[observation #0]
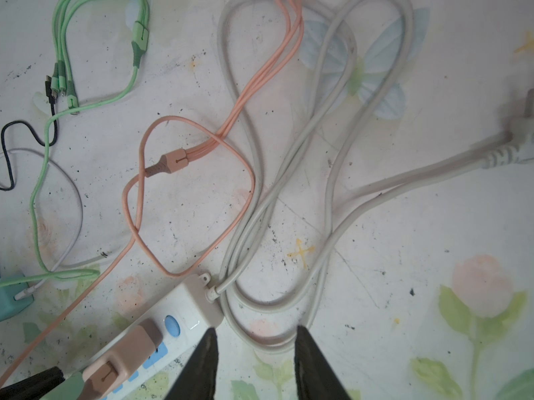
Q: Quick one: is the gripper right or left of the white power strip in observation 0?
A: Right
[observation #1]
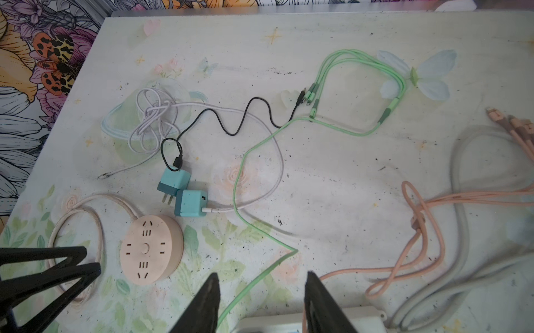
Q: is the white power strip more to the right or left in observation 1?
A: Right
